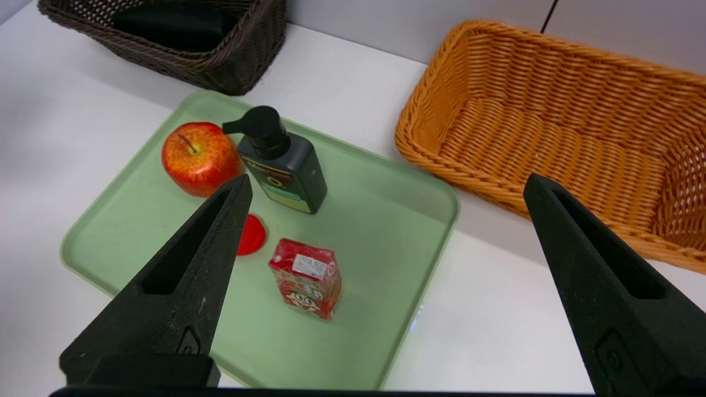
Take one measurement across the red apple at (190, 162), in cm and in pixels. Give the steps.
True size ≈ 7.0 cm
Opposite edges: (170, 177), (228, 137)
Size in the image = √((228 - 170)² + (177 - 137)²) = 70 px
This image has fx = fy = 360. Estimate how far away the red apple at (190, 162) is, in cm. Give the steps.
Depth = focal length × true size / size in the image = 360 × 7.0 / 70 = 36.0 cm
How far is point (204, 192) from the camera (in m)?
0.38
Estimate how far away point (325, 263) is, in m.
0.28
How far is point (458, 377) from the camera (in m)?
0.32
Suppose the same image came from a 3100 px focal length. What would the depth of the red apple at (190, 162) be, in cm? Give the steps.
Depth = focal length × true size / size in the image = 3100 × 7.0 / 70 = 310.0 cm
